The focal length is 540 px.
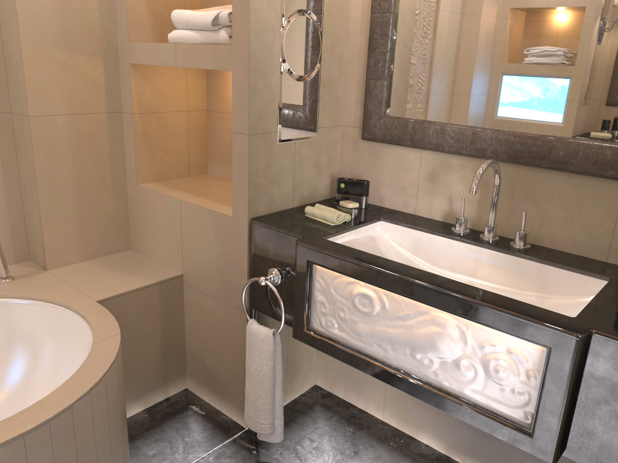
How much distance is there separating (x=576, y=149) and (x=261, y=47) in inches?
38.8

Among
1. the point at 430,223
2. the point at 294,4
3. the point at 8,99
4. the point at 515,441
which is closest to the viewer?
the point at 515,441

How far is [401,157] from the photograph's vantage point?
1.94 meters

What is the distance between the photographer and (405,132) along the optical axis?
1866 millimetres

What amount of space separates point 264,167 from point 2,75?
1.05m

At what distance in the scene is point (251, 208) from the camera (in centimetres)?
182

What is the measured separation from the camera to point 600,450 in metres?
1.19

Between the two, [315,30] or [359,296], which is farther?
[315,30]

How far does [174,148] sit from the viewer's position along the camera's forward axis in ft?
7.66

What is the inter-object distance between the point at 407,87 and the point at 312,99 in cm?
33

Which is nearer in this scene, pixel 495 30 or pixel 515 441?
pixel 515 441

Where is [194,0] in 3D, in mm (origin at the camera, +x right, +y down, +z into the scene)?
(-479, -966, 2240)

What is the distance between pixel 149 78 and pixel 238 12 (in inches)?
26.8

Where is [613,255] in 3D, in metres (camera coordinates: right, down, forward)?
(0.88, 0.07, 1.54)

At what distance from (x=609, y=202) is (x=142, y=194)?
1.70 metres

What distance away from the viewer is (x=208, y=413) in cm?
215

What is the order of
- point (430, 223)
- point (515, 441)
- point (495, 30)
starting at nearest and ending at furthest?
point (515, 441) < point (495, 30) < point (430, 223)

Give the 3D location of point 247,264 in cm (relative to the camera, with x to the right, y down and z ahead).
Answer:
(-22, 11, 187)

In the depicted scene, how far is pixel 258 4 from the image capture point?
163 centimetres

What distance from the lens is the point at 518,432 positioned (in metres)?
1.26

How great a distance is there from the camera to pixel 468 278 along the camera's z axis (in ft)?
5.54

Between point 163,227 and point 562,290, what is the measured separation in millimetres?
1473
